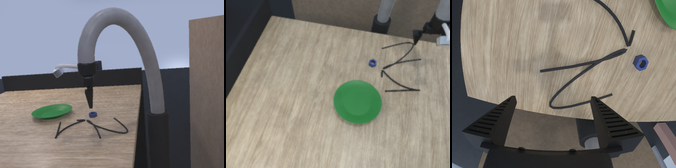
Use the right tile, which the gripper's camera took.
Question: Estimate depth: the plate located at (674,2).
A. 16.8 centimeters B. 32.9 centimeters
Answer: A. 16.8 centimeters

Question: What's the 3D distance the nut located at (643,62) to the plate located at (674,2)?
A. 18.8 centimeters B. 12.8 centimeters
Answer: A. 18.8 centimeters

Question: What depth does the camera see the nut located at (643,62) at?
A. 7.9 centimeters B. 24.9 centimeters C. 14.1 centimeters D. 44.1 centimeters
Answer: B. 24.9 centimeters

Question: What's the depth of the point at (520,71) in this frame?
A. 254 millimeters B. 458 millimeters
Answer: A. 254 millimeters

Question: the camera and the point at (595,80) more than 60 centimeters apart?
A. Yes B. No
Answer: B. No

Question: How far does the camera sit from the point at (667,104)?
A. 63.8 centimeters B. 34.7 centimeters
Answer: B. 34.7 centimeters

